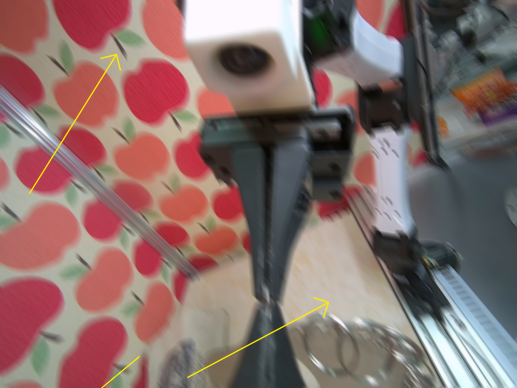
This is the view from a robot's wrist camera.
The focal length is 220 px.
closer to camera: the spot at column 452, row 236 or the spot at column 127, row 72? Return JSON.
{"estimate": "spot at column 452, row 236"}
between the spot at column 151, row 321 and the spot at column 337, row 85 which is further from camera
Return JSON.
{"estimate": "spot at column 151, row 321"}
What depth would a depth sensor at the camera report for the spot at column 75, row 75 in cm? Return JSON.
{"estimate_cm": 59.3}
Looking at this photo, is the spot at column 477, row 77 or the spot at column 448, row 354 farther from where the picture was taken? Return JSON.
{"estimate": "spot at column 477, row 77"}
